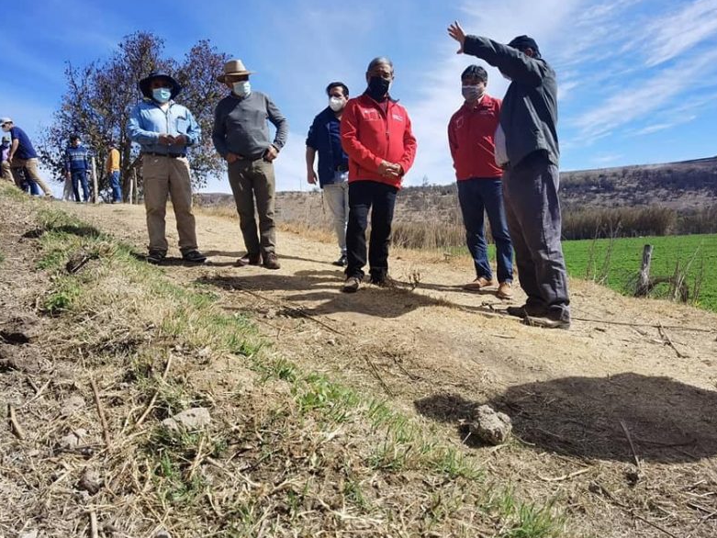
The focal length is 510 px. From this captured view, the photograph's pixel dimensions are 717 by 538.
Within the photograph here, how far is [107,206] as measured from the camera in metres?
12.2

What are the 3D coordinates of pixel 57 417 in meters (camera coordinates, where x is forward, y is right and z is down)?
(2.12, -1.28, 0.63)

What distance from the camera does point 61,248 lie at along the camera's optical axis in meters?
4.32

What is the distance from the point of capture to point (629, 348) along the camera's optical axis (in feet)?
14.2

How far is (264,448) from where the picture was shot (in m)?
2.00

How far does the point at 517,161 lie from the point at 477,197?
1.31m

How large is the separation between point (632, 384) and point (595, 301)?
9.46ft

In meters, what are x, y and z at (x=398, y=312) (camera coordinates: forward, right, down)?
(4.47, 0.36, 0.38)

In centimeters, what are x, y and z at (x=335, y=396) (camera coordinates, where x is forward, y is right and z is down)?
(247, -11, 62)

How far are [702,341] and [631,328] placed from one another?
1.91ft

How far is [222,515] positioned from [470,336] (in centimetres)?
270

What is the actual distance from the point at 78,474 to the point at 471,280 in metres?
5.56

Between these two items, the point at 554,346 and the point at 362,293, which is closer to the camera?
the point at 554,346

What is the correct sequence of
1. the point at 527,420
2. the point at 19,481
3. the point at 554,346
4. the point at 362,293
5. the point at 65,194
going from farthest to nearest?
the point at 65,194
the point at 362,293
the point at 554,346
the point at 527,420
the point at 19,481

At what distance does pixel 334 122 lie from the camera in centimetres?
630

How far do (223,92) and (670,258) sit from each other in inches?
779

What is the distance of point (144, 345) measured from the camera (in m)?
2.59

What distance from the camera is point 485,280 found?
6.05m

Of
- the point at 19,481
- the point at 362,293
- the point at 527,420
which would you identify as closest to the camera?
the point at 19,481

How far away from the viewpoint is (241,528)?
166cm

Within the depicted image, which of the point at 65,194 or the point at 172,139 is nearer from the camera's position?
the point at 172,139

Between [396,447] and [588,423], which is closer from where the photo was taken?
[396,447]

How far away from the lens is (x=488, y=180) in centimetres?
555
